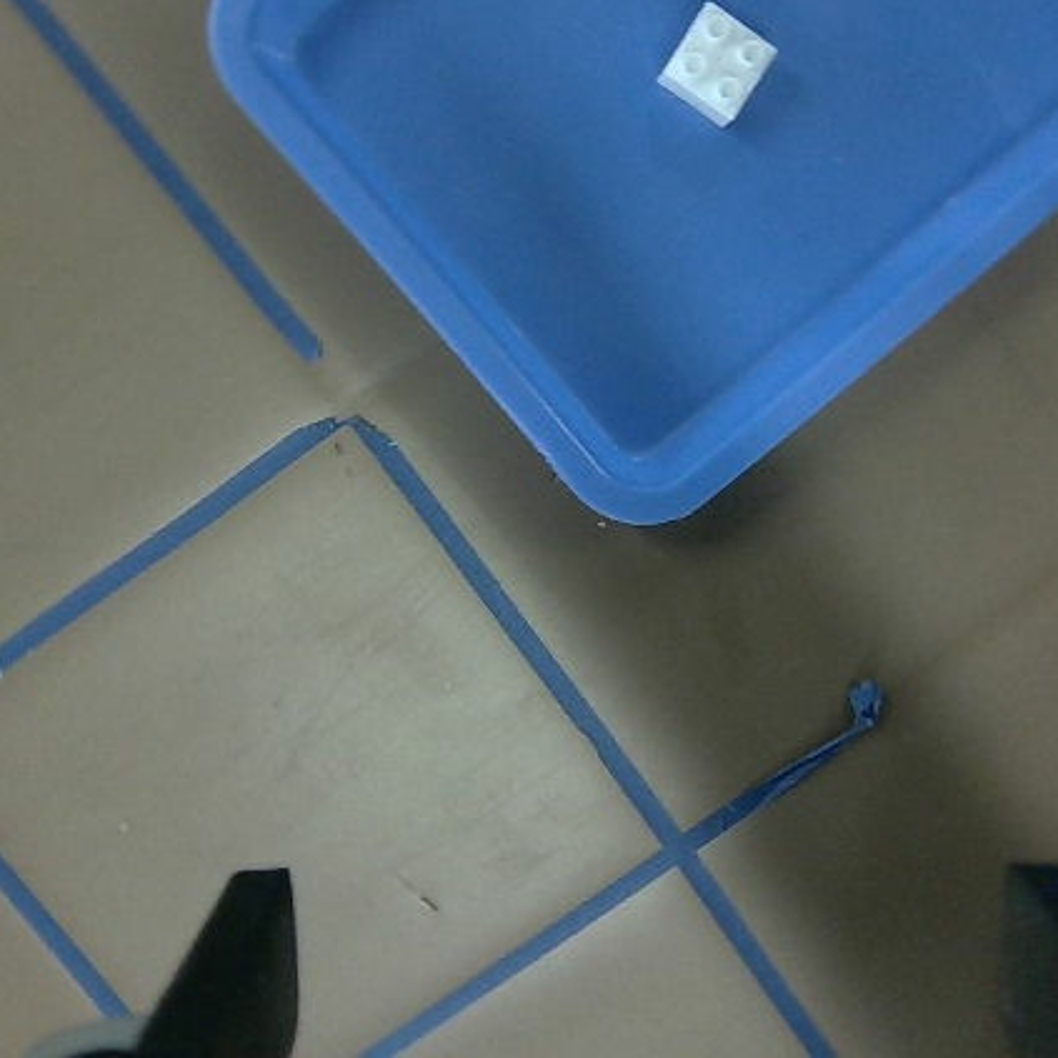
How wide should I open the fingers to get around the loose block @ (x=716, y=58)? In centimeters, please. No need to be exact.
That'd be about 3 centimeters.
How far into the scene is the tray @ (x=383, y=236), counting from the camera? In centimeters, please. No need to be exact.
Approximately 43 centimeters.
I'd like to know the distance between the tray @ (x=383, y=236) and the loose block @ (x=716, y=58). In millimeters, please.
~147 millimeters
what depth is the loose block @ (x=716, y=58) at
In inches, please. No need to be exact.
It's about 18 inches away.
